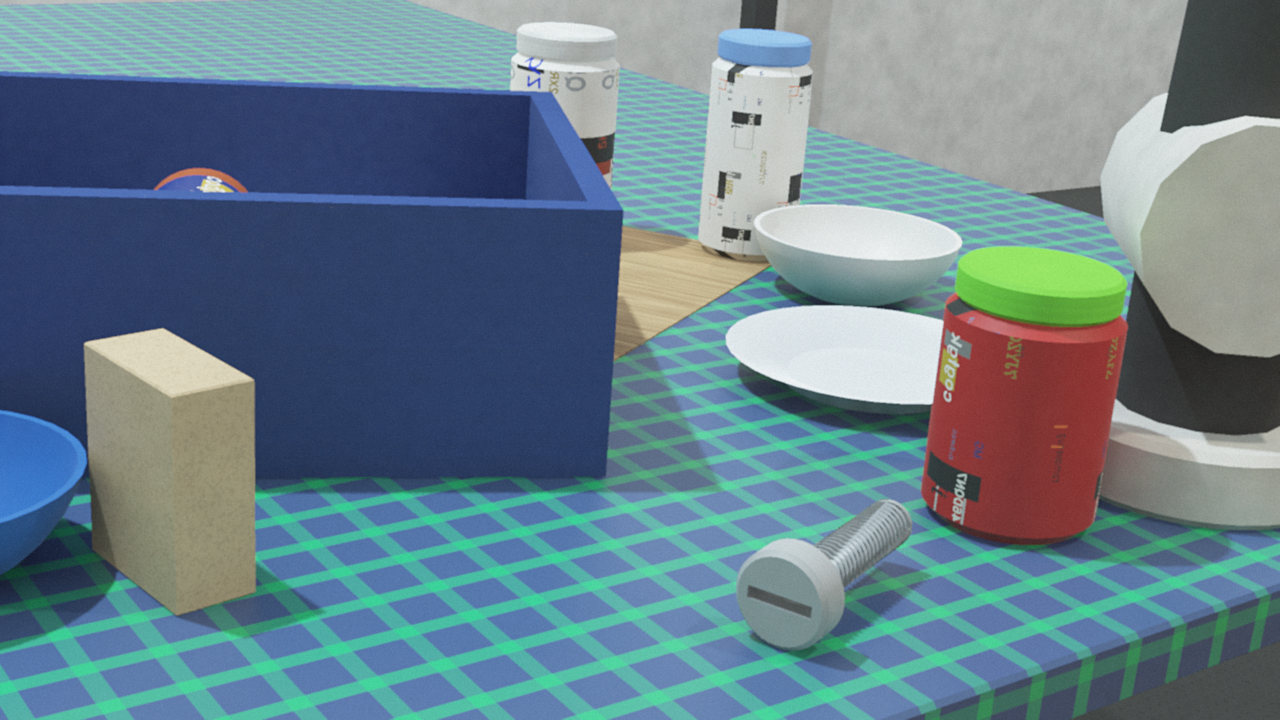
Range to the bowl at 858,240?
108.4 centimeters

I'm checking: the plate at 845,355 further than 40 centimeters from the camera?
yes

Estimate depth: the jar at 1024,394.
68.2 centimeters

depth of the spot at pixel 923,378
88.9 centimeters

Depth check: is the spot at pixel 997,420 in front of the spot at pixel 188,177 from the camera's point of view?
yes

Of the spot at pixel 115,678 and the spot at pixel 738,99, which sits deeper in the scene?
the spot at pixel 738,99

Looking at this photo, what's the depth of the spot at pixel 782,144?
106.4 centimeters

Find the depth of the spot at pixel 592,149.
105.8 centimeters

